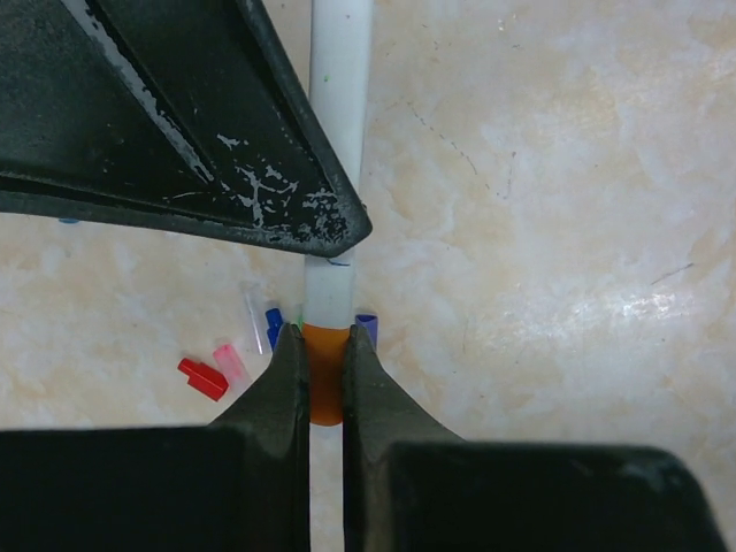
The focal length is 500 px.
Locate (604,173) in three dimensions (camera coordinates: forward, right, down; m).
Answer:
(0.243, 0.112, -0.049)

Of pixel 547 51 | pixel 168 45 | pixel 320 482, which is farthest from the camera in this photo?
pixel 320 482

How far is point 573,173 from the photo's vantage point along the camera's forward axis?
0.805ft

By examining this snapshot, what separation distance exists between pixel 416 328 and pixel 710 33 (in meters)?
0.19

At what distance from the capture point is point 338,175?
0.10 metres

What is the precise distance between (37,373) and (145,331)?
4.15 inches

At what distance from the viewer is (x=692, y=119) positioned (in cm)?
23.0

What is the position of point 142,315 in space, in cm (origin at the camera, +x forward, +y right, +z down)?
(31.3, -14.8, 2.6)

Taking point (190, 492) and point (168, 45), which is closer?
point (190, 492)

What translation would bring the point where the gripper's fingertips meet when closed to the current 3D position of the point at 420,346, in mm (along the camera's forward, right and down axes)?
(137, 40, 21)

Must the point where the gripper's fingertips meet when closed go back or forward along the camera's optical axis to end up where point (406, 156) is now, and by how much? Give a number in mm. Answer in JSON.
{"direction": "forward", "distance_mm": 107}

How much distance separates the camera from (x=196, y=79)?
8.5cm

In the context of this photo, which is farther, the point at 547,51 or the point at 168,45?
the point at 547,51

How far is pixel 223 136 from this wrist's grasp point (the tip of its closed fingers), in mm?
75

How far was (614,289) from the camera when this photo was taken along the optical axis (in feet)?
0.85

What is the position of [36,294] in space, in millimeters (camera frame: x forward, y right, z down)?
(324, -229, 13)

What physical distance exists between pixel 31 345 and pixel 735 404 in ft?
1.43

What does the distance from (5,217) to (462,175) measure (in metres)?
0.29

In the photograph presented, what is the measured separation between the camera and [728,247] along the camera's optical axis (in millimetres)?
244

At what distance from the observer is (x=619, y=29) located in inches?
8.85

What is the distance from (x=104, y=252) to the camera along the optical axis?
30.4cm

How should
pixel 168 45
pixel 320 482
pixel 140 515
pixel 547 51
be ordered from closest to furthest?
pixel 140 515
pixel 168 45
pixel 547 51
pixel 320 482

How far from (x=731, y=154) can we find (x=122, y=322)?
1.138 ft

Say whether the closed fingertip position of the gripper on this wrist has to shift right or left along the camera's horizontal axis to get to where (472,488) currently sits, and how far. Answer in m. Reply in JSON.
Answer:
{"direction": "right", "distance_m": 0.018}

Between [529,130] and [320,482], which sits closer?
[529,130]

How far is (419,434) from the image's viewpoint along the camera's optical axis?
0.07 metres
